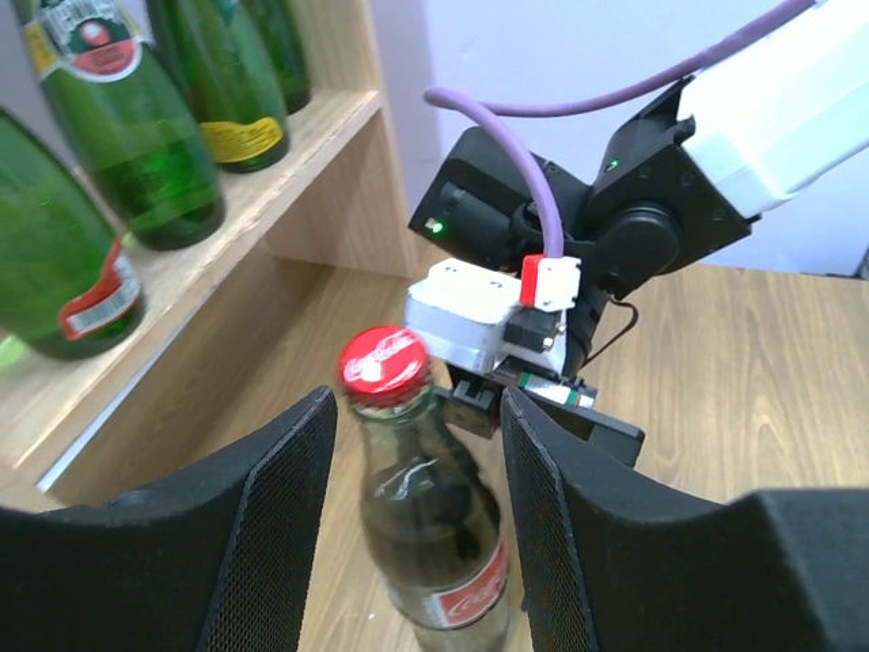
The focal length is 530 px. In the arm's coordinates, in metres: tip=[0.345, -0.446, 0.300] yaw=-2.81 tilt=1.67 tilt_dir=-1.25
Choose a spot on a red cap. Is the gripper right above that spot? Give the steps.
Red cap: at (384, 360)
Spot straight below the gripper: (438, 487)
Gap right in the picture ≈ -0.007 m
Gap up in the picture ≈ 0.008 m
Picture right, in the arm's axes = (cos(yaw), sin(yaw)) = (cos(-2.81), sin(-2.81)) = (-0.946, -0.326)
Picture up, in the arm's axes = (-sin(yaw), cos(yaw)) = (0.326, -0.946)
Move = gap right × picture right + gap up × picture up = -0.007 × (-0.946, -0.326) + 0.008 × (0.326, -0.946) = (0.009, -0.005) m
New position = tip + move = (0.345, -0.446) + (0.009, -0.005) = (0.354, -0.451) m
Length of the move = √(0.009² + (-0.005)²) = 0.010 m
Lined up (within 0.02 m)? 0.010 < 0.02, so yes
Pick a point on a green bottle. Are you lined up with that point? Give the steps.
Green bottle: at (209, 40)
Spot straight below the gripper: (438, 487)
Gap right in the picture ≈ -0.128 m
Gap up in the picture ≈ 0.261 m
Picture right, in the arm's axes = (cos(yaw), sin(yaw)) = (cos(-2.81), sin(-2.81)) = (-0.946, -0.326)
Picture up, in the arm's axes = (-sin(yaw), cos(yaw)) = (0.326, -0.946)
Move = gap right × picture right + gap up × picture up = -0.128 × (-0.946, -0.326) + 0.261 × (0.326, -0.946) = (0.206, -0.205) m
New position = tip + move = (0.345, -0.446) + (0.206, -0.205) = (0.551, -0.651) m
Length of the move = √(0.206² + (-0.205)²) = 0.291 m
Lined up (within 0.02 m)? 0.291 ≥ 0.02, so no
